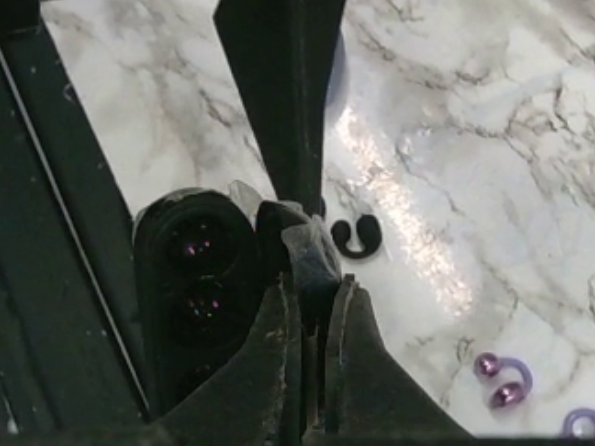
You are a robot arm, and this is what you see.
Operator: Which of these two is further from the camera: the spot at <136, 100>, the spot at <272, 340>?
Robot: the spot at <136, 100>
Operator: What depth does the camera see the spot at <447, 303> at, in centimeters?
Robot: roughly 36.8 cm
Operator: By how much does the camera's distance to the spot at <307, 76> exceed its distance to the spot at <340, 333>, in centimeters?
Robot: roughly 6.9 cm
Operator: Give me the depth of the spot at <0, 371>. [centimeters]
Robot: roughly 39.4 cm
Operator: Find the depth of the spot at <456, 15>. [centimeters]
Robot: roughly 41.4 cm
